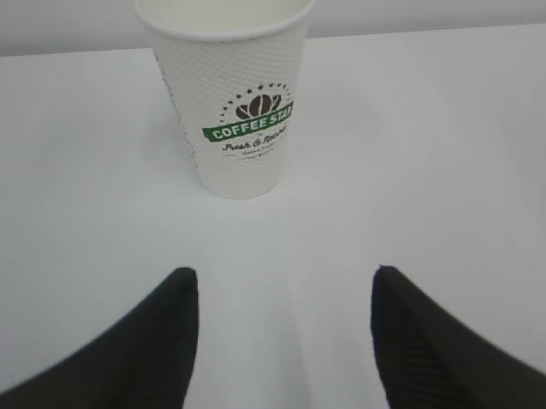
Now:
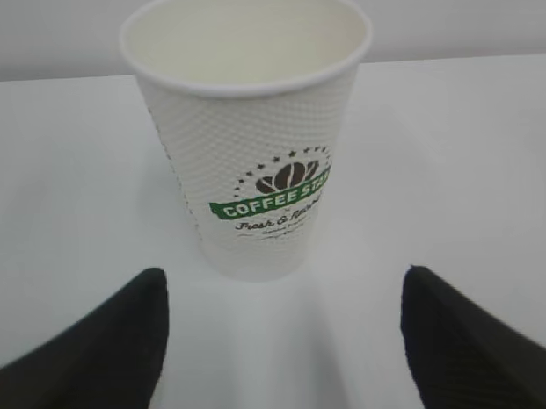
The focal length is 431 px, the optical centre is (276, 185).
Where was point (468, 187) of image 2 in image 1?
[410, 129]
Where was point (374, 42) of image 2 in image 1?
[342, 14]
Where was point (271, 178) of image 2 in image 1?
[246, 106]
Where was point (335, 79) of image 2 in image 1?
[288, 30]
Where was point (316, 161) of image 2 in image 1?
[279, 95]
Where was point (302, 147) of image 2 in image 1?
[268, 82]
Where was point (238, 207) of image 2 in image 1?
[223, 130]
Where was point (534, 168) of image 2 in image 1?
[465, 114]
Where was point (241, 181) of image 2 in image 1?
[225, 108]
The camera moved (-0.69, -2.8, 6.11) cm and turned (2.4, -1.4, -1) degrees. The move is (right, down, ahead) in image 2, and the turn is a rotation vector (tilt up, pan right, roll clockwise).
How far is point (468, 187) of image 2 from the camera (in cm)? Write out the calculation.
Match in image 1: (410, 129)
Lens distortion: small
Without the rotation = (410, 129) rotated by (-2.4, 1.4, 1) degrees = (422, 149)
Shift in x = 422 − 468 = -46 px
Pixels from centre = 422 − 276 = 146 px
Depth = (focal length × move right − pixels from centre × move ahead) ÷ shift = (431 × (-0.69) − 146 × 6.11) ÷ (-46) = (-297.39 − 892.06) ÷ (-46) = -1189.45 ÷ (-46) = 25.9 cm
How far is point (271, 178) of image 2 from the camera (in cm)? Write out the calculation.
Match in image 1: (246, 106)
Lens distortion: small
Without the rotation = (246, 106) rotated by (-2.4, 1.4, 1) degrees = (258, 124)
Shift in y = 124 − 178 = -54 px
Pixels from centre = 124 − 185 = -61 px
Depth = (focal length × move down − pixels from centre × move ahead) ÷ shift = (431 × (-2.8) − (-61) × 6.11) ÷ (-54) = (-1206.8 − (-372.71)) ÷ (-54) = -834.09 ÷ (-54) = 15.4 cm
